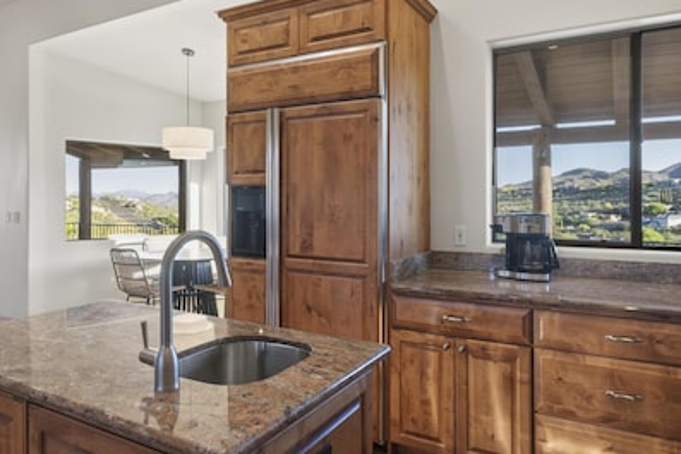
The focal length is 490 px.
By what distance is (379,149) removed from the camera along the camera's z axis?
243 centimetres

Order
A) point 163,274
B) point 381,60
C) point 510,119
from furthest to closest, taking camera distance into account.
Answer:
point 510,119, point 381,60, point 163,274

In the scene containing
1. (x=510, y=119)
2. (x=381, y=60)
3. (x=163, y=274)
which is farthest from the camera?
(x=510, y=119)

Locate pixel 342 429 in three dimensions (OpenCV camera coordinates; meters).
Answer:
(0.01, 0.51, 1.27)

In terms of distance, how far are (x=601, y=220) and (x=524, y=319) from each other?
939 mm

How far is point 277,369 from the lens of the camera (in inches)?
60.9

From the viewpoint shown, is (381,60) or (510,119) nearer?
(381,60)

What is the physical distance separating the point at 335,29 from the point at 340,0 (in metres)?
0.15

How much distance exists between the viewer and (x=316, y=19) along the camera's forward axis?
259 centimetres

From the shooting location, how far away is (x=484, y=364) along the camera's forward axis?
89.4 inches

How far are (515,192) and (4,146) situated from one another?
213 inches

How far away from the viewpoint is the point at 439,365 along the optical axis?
239 centimetres

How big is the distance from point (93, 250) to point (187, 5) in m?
3.40

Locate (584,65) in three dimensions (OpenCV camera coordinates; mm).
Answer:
(1378, -914, 2714)

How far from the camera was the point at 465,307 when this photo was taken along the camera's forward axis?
2309 millimetres

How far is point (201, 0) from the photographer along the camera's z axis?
399 cm

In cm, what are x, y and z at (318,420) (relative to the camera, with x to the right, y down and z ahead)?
(-5, 45, 117)

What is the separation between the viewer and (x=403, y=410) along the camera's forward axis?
250cm

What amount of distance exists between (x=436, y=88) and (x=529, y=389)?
1.75m

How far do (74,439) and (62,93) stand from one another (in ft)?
18.1

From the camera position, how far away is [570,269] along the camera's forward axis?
8.64 feet

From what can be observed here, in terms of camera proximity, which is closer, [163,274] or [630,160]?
[163,274]
